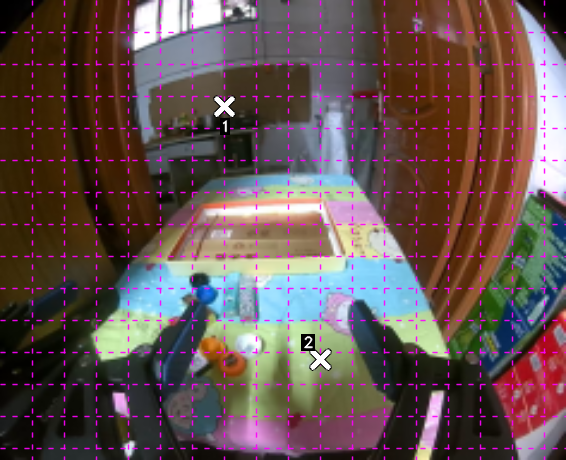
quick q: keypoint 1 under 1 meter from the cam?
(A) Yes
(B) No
(B) No
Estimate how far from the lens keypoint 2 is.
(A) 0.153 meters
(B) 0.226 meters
(B) 0.226 meters
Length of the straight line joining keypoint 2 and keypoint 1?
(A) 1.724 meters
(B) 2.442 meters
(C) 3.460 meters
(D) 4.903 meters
(B) 2.442 meters
